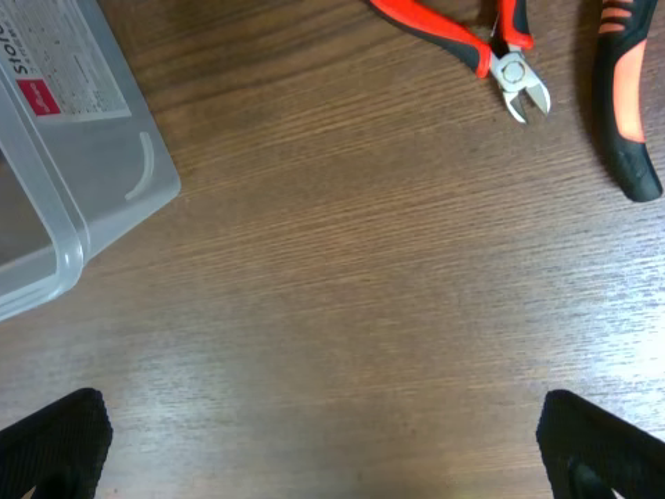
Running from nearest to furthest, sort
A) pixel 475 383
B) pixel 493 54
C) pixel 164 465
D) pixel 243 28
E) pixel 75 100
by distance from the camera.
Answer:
pixel 75 100
pixel 493 54
pixel 243 28
pixel 475 383
pixel 164 465

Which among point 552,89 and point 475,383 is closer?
point 552,89

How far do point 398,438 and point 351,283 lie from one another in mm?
106

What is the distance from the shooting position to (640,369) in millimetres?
229

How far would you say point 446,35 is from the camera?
0.586 feet

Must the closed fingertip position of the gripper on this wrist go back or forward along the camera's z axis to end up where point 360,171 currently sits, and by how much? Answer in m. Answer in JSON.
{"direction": "forward", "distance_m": 0.122}

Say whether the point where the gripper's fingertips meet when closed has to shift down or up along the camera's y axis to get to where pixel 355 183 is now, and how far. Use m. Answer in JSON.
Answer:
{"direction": "up", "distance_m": 0.067}

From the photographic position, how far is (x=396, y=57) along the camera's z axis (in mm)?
196

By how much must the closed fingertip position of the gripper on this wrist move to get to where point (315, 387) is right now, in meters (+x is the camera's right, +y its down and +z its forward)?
(-0.008, 0.048, 0.174)

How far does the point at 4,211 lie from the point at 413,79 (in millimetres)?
244

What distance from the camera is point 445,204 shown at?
0.706 feet

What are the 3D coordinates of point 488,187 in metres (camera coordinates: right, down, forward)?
(0.072, -0.029, 0.209)

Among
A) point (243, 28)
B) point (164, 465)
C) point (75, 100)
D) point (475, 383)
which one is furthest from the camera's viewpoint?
point (164, 465)

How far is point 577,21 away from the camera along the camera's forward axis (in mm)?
180

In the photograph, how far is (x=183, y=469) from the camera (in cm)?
31.6

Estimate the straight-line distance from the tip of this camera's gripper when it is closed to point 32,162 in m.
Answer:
0.11

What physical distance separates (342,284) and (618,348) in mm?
142

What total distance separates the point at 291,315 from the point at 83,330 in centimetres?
14.2

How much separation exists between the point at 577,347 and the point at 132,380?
267mm

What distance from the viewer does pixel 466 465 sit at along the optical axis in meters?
0.27

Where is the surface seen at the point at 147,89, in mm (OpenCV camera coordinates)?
(-92, -80, 221)

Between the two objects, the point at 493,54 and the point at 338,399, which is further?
the point at 338,399

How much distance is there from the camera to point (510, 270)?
0.728 ft

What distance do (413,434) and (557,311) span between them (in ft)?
0.36

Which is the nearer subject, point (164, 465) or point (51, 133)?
point (51, 133)

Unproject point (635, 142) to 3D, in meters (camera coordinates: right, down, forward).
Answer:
(0.118, -0.042, 0.177)

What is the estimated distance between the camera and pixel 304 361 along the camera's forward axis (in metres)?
0.26
